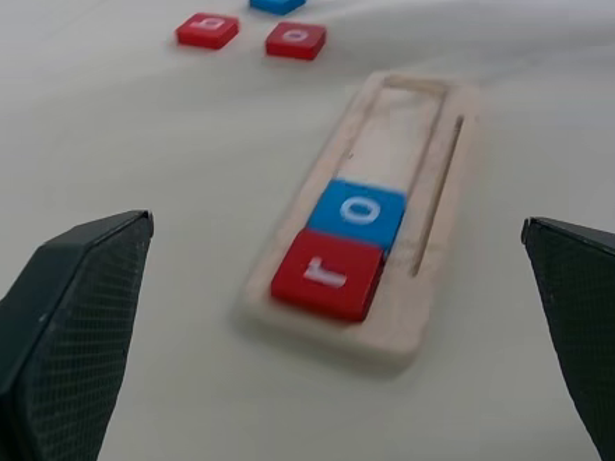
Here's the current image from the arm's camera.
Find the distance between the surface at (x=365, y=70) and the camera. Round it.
About 12 in.

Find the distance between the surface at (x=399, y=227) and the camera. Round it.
About 8 in.

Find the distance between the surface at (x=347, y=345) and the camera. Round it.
About 7 in.

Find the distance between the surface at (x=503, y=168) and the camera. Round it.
About 9 in.

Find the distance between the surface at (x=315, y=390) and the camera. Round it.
About 6 in.

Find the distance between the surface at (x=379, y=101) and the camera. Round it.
About 11 in.

